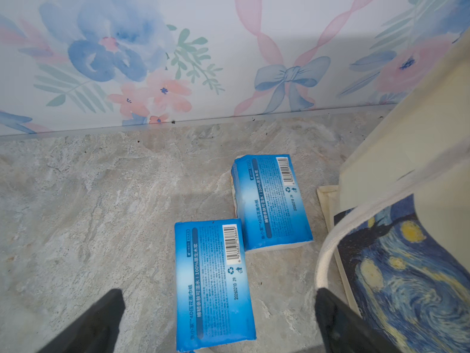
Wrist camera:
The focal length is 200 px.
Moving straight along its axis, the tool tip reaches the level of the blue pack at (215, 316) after 0.07 m.
